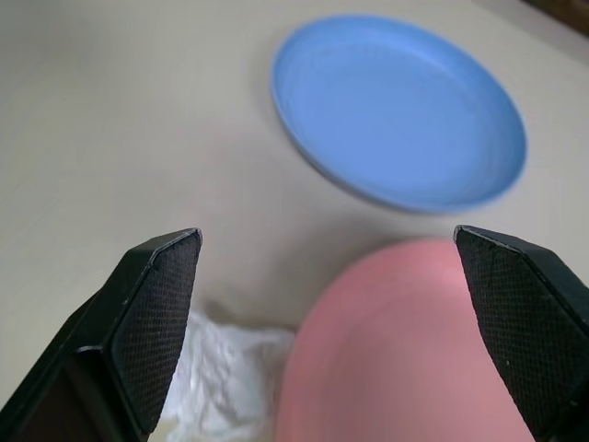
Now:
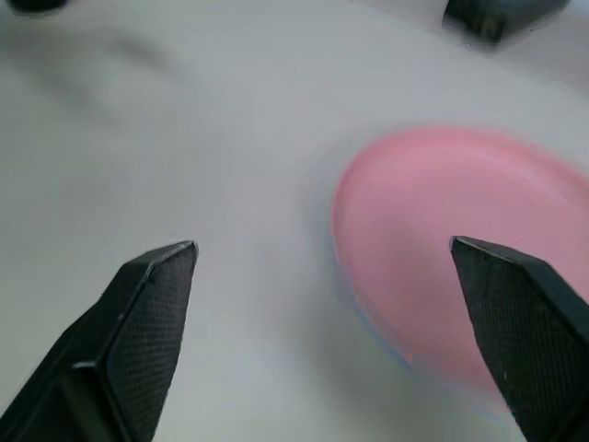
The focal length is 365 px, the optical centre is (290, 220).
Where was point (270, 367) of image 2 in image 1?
[234, 212]
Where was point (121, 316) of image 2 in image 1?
on the gripper
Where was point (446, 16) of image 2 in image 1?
out of view
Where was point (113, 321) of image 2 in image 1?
on the gripper
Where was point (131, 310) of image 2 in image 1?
on the gripper
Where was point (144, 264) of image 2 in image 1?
on the gripper
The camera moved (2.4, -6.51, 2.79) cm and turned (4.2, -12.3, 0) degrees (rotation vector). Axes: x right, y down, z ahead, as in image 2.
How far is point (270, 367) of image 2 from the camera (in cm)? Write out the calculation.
In image 1: (234, 212)
Lens distortion: small
Corrected for the turn = (234, 212) rotated by (-4.2, 12.3, 0) degrees = (313, 239)
Disparity in y = 239 - 367 = -128 px
Pixels from centre = 239 - 220 = 19 px
Depth = (focal length × move down - pixels from centre × move ahead) / disparity = (365 × (-6.51) - 19 × 2.79) / (-128) = (-2376.15 - 53.01) / (-128) = -2429.16 / (-128) = 19.0 cm
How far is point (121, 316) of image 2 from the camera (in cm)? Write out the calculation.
In image 1: it moves with the camera, so can't triangulate
Depth by eye ≈ 6.2 cm
